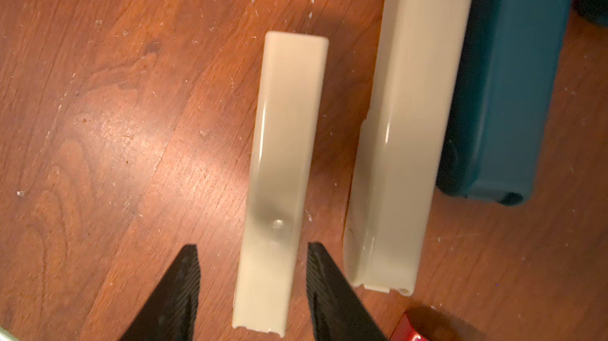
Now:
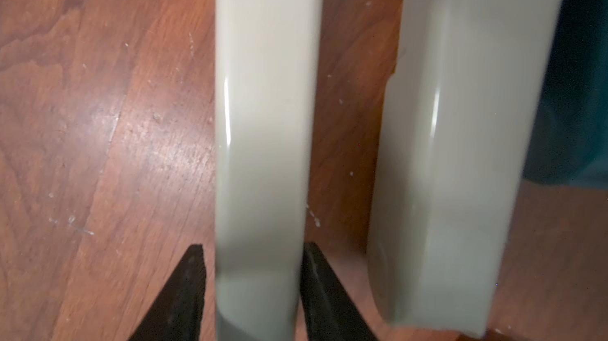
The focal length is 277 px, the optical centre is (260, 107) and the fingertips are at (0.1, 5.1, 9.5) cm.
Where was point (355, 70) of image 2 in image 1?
[342, 113]
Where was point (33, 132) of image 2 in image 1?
[107, 136]
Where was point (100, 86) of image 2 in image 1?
[163, 108]
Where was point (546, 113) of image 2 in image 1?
[452, 151]
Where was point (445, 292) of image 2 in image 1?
[388, 262]
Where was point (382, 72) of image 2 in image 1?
[359, 117]
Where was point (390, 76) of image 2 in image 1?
[363, 120]
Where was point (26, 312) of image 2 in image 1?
[78, 276]
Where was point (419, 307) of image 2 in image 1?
[373, 272]
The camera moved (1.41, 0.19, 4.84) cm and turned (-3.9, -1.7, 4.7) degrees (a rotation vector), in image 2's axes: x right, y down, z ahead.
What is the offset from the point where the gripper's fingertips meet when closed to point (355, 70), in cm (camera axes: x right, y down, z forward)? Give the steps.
Same point in image 1: (342, 113)
Lens distortion: small, but non-square pixels can throw off triangulation
Depth by eye ≈ 10.2 cm
Right of the camera = (x - centre x) × depth / focal length = (355 - 260) × 10.2 / 277 = 3.5 cm
Down from the camera = (y - centre y) × depth / focal length = (70 - 107) × 10.2 / 277 = -1.4 cm
From the fingertips = (right, down, depth) - fingertips = (3.5, -1.4, 10.2) - (0.1, 5.1, 9.5) = (3.4, -6.5, 0.7) cm
If I closed now, would that point be between the fingertips? no
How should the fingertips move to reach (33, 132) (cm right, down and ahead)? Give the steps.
Same point in image 1: (107, 136)
Lens distortion: small
Corrected for the turn = (107, 136) rotated by (3.9, 1.7, -4.7) degrees = (121, 129)
Disparity in x = 121 - 33 = 88 px
Pixels from centre = 121 - 260 = -139 px
Depth = (focal length × move right - pixels from centre × move ahead) / disparity = (277 × 1.41 - (-139) × 4.84) / 88 = (390.57 - (-672.76)) / 88 = 1063.33 / 88 = 12.1 cm
Right of the camera = (x - centre x) × depth / focal length = (33 - 260) × 12.1 / 277 = -9.9 cm
Down from the camera = (y - centre y) × depth / focal length = (132 - 107) × 12.1 / 277 = 1.1 cm
From the fingertips = (right, down, depth) - fingertips = (-9.9, 1.1, 12.1) - (0.1, 5.1, 9.5) = (-10.0, -4.0, 2.6) cm
If I closed now, would that point be between the fingertips? no
